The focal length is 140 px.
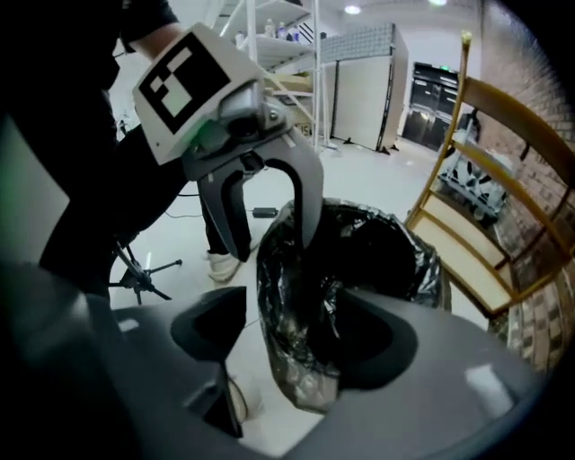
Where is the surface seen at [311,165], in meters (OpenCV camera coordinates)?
(0.019, -0.051, 0.114)

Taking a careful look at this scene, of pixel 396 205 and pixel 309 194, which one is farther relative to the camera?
pixel 396 205

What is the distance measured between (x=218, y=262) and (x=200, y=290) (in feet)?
0.465

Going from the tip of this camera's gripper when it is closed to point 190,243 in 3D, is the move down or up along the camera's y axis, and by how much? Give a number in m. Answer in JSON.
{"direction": "down", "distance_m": 0.043}

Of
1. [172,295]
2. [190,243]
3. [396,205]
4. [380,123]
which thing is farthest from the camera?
[380,123]

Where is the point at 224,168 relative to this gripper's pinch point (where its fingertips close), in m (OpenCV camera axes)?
(-0.054, -0.104, 0.008)

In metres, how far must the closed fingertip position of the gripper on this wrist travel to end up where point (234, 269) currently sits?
0.406

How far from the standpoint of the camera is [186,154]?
0.109 metres

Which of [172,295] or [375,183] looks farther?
[375,183]

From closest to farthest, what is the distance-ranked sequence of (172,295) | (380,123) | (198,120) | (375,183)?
(198,120) → (172,295) → (375,183) → (380,123)

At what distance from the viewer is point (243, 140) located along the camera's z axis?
10.3 centimetres

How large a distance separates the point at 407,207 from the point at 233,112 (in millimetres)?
1021

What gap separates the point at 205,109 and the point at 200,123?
13 mm

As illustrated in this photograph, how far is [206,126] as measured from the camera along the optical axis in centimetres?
9.1

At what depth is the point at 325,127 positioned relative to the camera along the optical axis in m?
1.144

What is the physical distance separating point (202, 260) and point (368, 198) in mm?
954

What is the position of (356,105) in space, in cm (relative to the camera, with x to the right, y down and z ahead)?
(95.8, -169.2, 145.9)

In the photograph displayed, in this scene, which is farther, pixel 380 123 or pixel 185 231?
pixel 380 123

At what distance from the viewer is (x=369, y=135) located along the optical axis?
5.076ft

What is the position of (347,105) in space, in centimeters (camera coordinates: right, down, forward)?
(87.4, -178.4, 157.3)

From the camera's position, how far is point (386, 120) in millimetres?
1278

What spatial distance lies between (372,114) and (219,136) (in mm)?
2199

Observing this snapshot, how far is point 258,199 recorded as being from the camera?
2.586ft

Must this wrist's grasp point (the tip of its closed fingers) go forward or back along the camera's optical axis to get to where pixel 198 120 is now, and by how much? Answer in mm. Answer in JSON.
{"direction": "back", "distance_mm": 27}

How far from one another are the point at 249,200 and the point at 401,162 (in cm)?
192.1

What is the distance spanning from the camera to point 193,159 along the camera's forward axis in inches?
4.34

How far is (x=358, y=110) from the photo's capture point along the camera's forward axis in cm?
147.8
